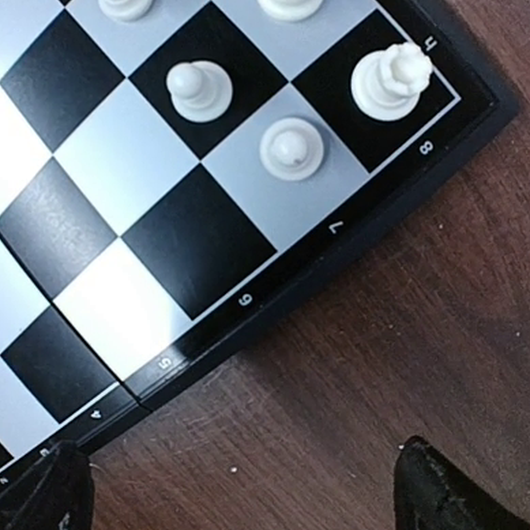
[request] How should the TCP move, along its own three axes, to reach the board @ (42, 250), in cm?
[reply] left by 5.9 centimetres; up by 2.6 centimetres; forward by 5.5 centimetres
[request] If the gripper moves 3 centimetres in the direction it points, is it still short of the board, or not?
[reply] yes
